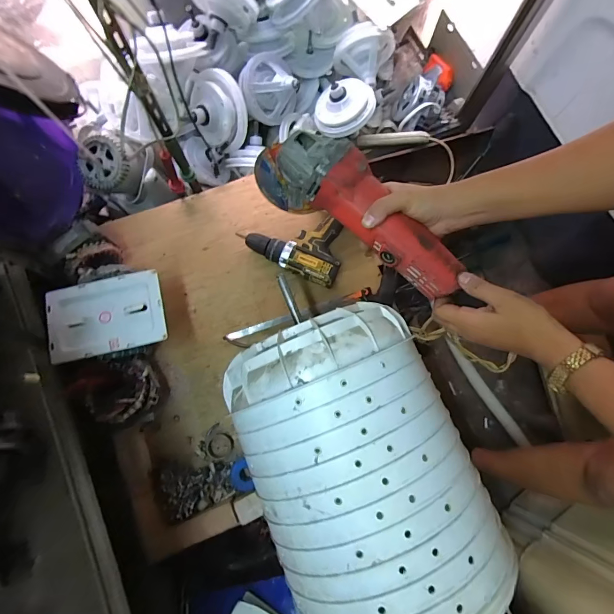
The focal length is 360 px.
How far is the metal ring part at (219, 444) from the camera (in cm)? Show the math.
Edge pixels: (221, 431), (221, 460)
Physical size ≈ 5.3 cm
Apparent size = 460 - 431 = 29 px
Depth = focal length * physical size / apparent size = 360 * 5.3 / 29 = 65.8 cm
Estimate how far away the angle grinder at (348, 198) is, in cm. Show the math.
Edge pixels: (264, 149), (464, 270)
Physical size ≈ 27.2 cm
Apparent size = sqrt((464 - 264)^2 + (270 - 149)^2) = 234 px
Depth = focal length * physical size / apparent size = 360 * 27.2 / 234 = 41.8 cm
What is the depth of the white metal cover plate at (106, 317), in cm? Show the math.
Edge pixels: (47, 328), (163, 304)
Physical size ≈ 20.3 cm
Apparent size = sqrt((163 - 47)^2 + (328 - 304)^2) = 118 px
Depth = focal length * physical size / apparent size = 360 * 20.3 / 118 = 61.9 cm
